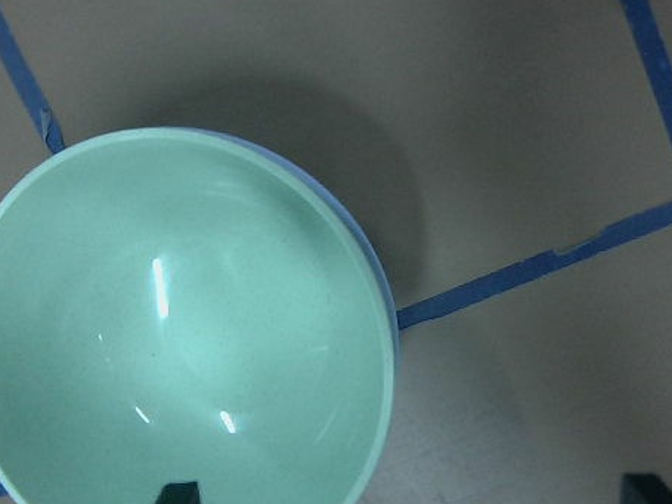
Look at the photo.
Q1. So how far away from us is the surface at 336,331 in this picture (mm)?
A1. About 273 mm from the camera.

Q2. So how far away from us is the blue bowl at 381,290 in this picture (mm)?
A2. About 224 mm from the camera.

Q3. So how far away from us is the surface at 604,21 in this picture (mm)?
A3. About 268 mm from the camera.

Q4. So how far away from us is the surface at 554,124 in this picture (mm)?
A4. About 277 mm from the camera.

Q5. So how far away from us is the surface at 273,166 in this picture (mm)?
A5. About 212 mm from the camera.

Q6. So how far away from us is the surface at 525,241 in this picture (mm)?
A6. About 287 mm from the camera.

